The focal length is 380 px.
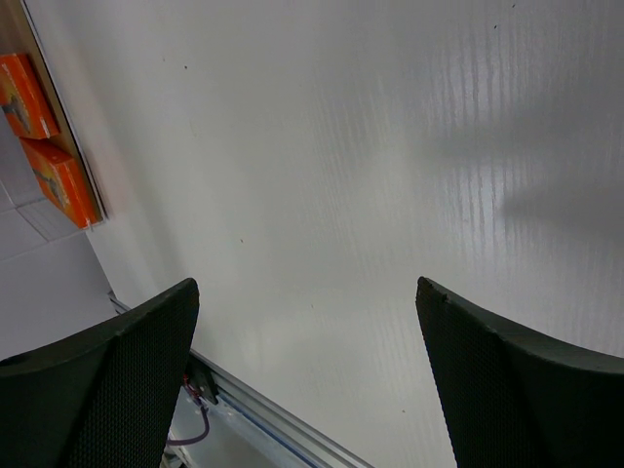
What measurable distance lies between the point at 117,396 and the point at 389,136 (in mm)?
149

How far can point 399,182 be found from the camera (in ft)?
0.613

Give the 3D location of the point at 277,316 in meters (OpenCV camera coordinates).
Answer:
(-0.029, 0.071, 0.331)

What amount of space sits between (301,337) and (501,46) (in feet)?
0.820

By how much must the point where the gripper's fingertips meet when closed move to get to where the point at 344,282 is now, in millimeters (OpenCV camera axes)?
(24, 10, 99)

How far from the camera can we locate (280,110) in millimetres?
223

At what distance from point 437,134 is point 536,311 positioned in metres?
0.089

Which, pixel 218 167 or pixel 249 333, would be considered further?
pixel 249 333

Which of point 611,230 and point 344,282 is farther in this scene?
point 344,282

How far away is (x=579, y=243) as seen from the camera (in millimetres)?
142

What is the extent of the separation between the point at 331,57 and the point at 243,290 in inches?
9.11

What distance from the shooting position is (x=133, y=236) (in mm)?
520

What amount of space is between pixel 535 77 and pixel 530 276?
80 millimetres

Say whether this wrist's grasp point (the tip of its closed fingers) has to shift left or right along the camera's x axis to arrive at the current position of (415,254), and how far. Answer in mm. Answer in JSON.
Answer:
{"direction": "right", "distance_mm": 57}

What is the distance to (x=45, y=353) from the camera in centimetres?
7.9

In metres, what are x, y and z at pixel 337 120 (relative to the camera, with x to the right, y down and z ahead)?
(0.014, -0.059, 0.197)

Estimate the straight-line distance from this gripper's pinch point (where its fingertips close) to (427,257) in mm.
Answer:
77

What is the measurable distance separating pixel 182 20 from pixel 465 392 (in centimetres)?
26.7

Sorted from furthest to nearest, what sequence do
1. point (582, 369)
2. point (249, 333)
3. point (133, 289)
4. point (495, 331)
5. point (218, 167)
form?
point (133, 289) > point (249, 333) > point (218, 167) > point (495, 331) > point (582, 369)

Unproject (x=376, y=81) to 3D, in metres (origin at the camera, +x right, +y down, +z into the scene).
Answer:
(0.030, -0.070, 0.172)

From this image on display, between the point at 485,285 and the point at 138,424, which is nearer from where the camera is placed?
the point at 138,424

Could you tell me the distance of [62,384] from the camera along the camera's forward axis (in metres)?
0.068

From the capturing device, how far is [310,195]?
235mm

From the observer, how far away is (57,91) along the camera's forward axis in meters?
0.478

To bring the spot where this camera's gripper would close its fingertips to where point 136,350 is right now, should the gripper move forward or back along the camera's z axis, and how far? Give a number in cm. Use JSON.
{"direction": "back", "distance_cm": 5.4}

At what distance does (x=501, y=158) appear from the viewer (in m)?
0.149

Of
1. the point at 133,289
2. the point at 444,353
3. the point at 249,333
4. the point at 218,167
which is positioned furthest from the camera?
the point at 133,289
